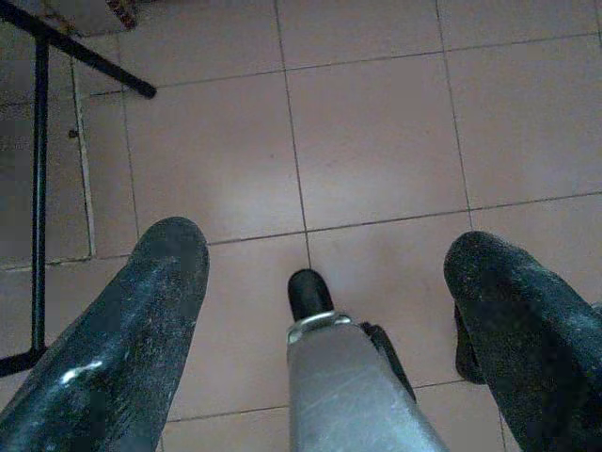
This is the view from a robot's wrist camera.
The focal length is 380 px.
Give the depth of the tiled floor at column 376, row 141 relative to the camera.
[A] 26 in
[B] 45 in
[C] 77 in

A

Which is closer: the surface at column 6, row 280, the surface at column 135, row 351?
[A] the surface at column 6, row 280
[B] the surface at column 135, row 351

B

Less than 6 in between the lens and the surface at column 154, row 281?
[A] Yes
[B] No

A

How far is it from the surface at column 577, row 169 over to the tiled floor at column 376, row 141?
[A] 10 in
[B] 14 in

B

Quick one: depth of the surface at column 435, row 400?
[A] 26 in
[B] 8 in
[C] 17 in
[D] 11 in

A

Based on this photo, what's the distance between the surface at column 6, row 280 and the surface at column 154, row 281?
[A] 49 in
[B] 18 in
[C] 81 in
[D] 30 in

D

